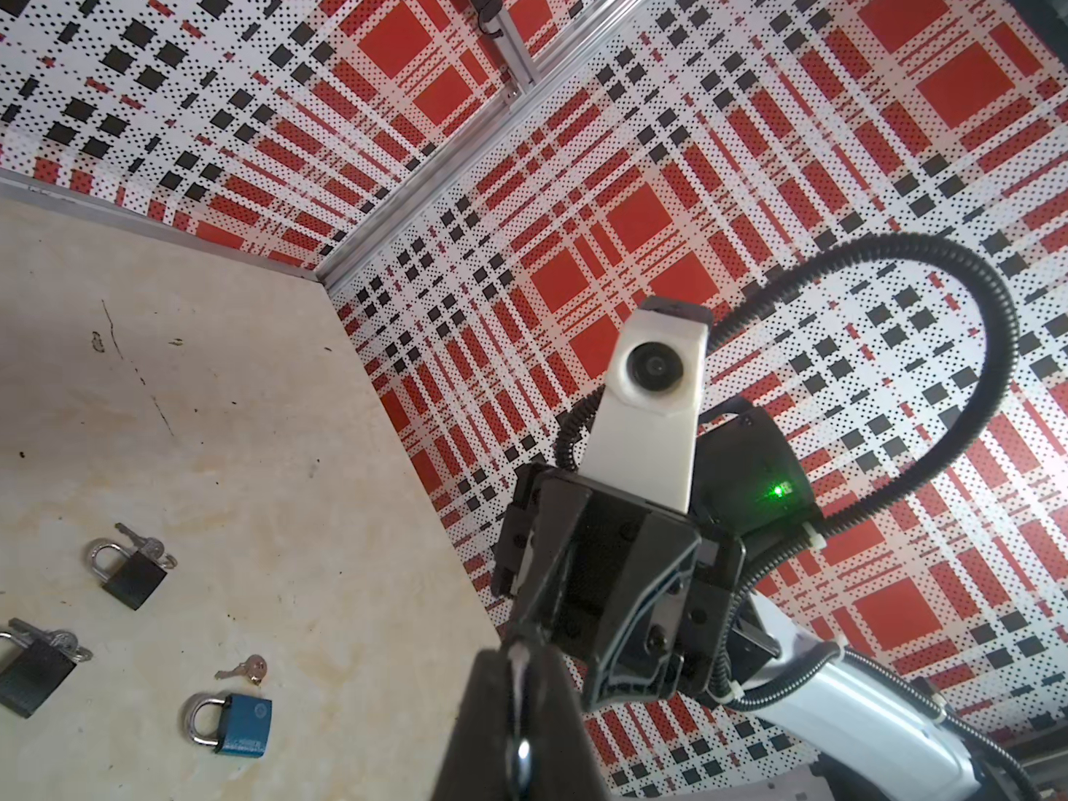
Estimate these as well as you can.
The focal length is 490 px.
[request] The blue padlock at (246, 714) — how long is it?
[reply] 6.0cm
[request] Camera distance of the small key at (251, 668)?
[reply] 41.3cm
